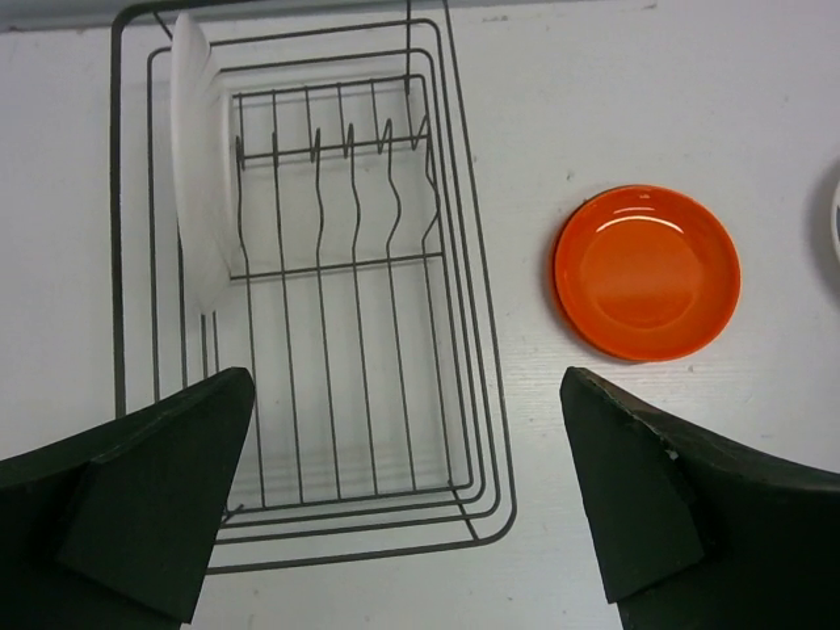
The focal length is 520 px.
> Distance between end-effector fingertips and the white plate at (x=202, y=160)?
8.7 inches
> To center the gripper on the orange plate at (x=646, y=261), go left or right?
right
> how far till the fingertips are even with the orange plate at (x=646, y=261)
9.3 inches
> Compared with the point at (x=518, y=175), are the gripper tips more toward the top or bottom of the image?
bottom
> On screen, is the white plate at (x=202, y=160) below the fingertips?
no
